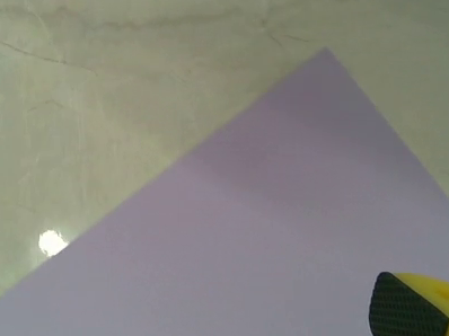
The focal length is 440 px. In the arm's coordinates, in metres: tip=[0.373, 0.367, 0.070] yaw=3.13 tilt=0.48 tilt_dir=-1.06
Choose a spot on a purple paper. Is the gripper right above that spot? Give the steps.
Purple paper: at (223, 285)
Where the gripper would land: (219, 229)
Gap right in the picture ≈ 0.001 m
Gap up in the picture ≈ -0.020 m
Picture right, in the arm's axes = (cos(yaw), sin(yaw)) = (cos(3.13), sin(3.13)) = (-1.000, 0.012)
Picture up, in the arm's axes = (-sin(yaw), cos(yaw)) = (-0.012, -1.000)
Move = gap right · picture right + gap up · picture up = 0.001 · (-1.000, 0.012) + (-0.020) · (-0.012, -1.000) = (-0.001, 0.020) m
Target = tip + move = (0.373, 0.367) + (-0.001, 0.020) = (0.372, 0.387) m
Length of the move = √((-0.001)² + 0.020²) = 0.02002 m
Lined up (within 0.02 m)? 0.02002 ≥ 0.02, so no
